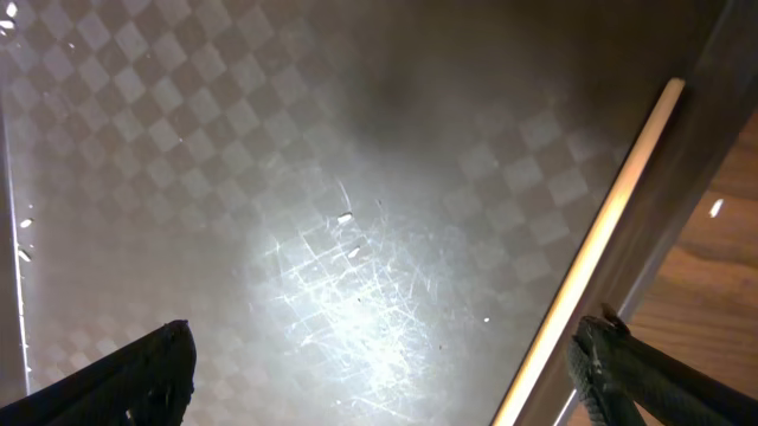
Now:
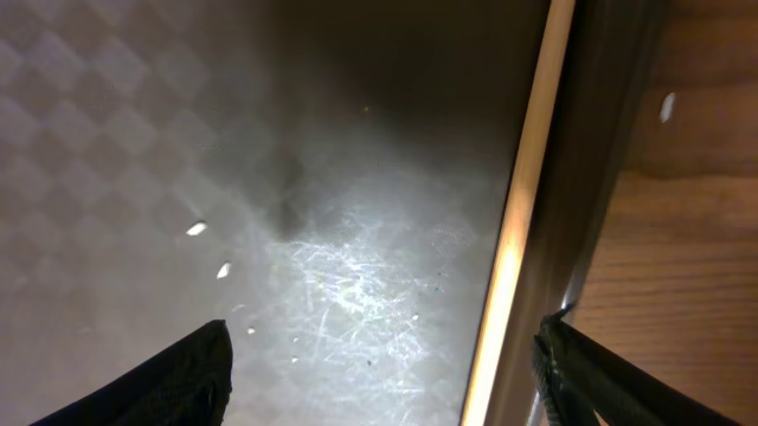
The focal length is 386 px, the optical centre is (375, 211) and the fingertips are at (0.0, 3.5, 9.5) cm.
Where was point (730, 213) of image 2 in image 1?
[749, 296]
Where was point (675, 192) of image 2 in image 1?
[710, 270]
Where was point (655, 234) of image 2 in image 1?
[686, 299]
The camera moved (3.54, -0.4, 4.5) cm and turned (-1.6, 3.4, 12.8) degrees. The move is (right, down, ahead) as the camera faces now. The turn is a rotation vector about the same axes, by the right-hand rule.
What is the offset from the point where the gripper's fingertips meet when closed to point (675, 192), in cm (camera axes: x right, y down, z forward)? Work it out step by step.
Match in image 1: (710, 270)
Lens distortion: small
Corrected for the turn = (710, 270) rotated by (1.6, -3.4, -12.8) degrees = (675, 187)
Parallax in y = 187 - 192 = -5 px, too small to triangulate
Depth ≈ 11.4 cm
Right of the camera = (x - centre x) · depth / focal length = (675 - 375) · 11.4 / 386 = 8.9 cm
Down from the camera = (y - centre y) · depth / focal length = (192 - 211) · 11.4 / 386 = -0.6 cm
Offset = (right, down, depth) - fingertips = (8.9, -0.6, 11.4) - (0.0, 3.5, 9.5) = (8.9, -4.1, 1.9) cm
Between the fingers? no
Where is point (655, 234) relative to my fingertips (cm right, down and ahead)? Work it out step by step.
Match in image 1: (686, 299)
Lens distortion: small
Corrected for the turn = (686, 299) rotated by (1.6, -3.4, -12.8) degrees = (659, 219)
Parallax in y = 219 - 234 = -15 px
Pixels from centre = 219 - 211 = 8 px
Depth = (focal length · move down - pixels from centre · move ahead) / parallax = (386 · (-0.4) - 8 · 4.5) / (-15) = (-154.4 - 36) / (-15) = -190.4 / (-15) = 12.7 cm
Right of the camera = (x - centre x) · depth / focal length = (655 - 375) · 12.7 / 386 = 9.2 cm
Down from the camera = (y - centre y) · depth / focal length = (234 - 211) · 12.7 / 386 = 0.8 cm
Offset = (right, down, depth) - fingertips = (9.2, 0.8, 12.7) - (0.0, 3.5, 9.5) = (9.2, -2.7, 3.2) cm
Between the fingers? no
